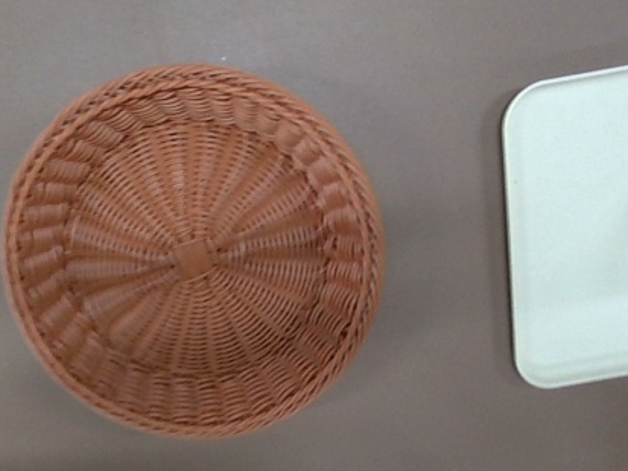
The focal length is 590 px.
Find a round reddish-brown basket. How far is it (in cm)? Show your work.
Location: (193, 259)
Opposite edges: (3, 251), (382, 251)
Span in pixels = 382 - 3 = 379 px
Actual span ~ 28.9 cm
Distance = focal length * actual span / span in pixels = 590 * 28.9 / 379 = 45.0 cm
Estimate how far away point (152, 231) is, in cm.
49.0
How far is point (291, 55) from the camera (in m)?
0.464
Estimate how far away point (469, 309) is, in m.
0.523
